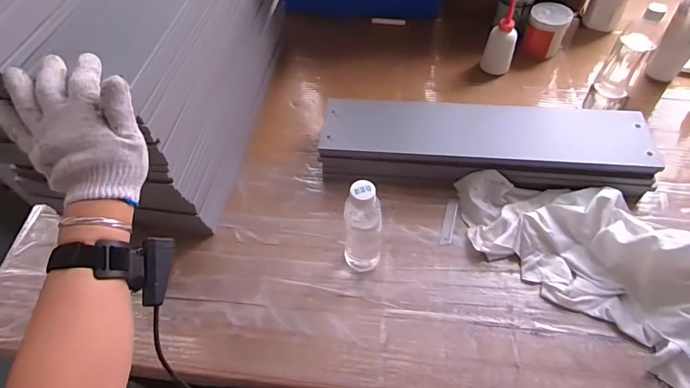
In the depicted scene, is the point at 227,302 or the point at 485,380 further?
the point at 227,302

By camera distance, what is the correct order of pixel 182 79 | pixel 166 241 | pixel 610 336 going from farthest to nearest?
pixel 610 336
pixel 182 79
pixel 166 241

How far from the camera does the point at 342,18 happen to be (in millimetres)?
1062

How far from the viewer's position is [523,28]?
3.089 ft

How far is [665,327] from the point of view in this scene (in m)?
0.566

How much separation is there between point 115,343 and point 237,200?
0.394 meters

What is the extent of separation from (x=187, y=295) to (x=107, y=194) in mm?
287

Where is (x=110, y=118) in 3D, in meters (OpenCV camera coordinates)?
(-0.224, -0.072, 0.394)

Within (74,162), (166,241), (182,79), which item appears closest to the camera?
(74,162)

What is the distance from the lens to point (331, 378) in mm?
562

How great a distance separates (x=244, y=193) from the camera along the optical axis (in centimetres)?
75.1

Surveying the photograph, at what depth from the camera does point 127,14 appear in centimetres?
53.6

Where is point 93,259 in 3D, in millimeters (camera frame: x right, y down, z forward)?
(-225, 59, 369)

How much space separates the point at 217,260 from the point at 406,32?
0.763m

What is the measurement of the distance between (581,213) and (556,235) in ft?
0.171

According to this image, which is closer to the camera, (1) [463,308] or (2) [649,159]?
(1) [463,308]

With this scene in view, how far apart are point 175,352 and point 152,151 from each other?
290 mm

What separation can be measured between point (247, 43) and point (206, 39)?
0.190 metres

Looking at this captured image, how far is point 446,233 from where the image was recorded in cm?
69.4

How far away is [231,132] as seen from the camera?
2.357 feet

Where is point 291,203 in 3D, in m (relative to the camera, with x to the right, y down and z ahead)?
(-0.095, 0.018, 0.742)

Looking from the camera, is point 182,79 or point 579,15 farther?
point 579,15

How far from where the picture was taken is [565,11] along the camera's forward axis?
2.916 ft
